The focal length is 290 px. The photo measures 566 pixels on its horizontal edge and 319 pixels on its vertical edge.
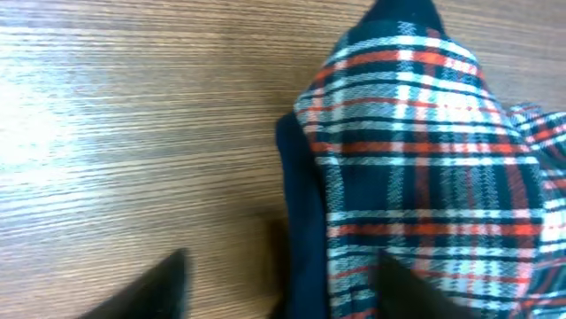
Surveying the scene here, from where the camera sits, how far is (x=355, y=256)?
114 millimetres

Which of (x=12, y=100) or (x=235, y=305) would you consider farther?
(x=235, y=305)

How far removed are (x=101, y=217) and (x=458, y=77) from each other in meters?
0.189

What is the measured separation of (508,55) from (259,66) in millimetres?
207

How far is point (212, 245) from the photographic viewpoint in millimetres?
171

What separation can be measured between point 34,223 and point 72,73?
7.7cm

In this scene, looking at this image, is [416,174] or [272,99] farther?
[272,99]

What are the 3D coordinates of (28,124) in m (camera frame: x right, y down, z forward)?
(-0.123, -0.017, 0.137)

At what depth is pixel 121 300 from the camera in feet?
0.200

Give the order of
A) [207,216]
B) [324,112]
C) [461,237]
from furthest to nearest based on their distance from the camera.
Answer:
[207,216] > [324,112] > [461,237]

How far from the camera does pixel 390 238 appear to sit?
112 mm

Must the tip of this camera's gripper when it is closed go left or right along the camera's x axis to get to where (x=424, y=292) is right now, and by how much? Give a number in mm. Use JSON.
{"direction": "right", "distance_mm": 33}

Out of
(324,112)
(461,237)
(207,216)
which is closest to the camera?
(461,237)

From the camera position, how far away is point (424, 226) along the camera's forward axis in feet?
0.366

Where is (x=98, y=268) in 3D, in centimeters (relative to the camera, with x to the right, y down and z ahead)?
(-10.0, 5.9, 15.4)

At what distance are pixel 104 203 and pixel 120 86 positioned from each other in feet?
0.203

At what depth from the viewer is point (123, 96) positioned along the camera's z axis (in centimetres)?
14.8

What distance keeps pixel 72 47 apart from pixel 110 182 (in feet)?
0.225

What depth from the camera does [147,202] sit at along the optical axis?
0.158m

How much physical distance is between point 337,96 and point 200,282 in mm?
133

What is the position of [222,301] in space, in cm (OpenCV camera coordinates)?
(-3.8, 8.8, 17.8)

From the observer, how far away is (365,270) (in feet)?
0.373

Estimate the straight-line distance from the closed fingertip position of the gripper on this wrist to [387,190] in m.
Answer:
0.052

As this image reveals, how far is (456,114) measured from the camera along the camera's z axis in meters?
0.122

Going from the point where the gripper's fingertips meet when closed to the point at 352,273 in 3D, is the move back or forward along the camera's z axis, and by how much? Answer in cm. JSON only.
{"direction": "forward", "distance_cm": 1.9}

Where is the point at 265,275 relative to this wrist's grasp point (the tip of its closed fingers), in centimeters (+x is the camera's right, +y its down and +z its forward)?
(-1.0, 4.0, 8.9)
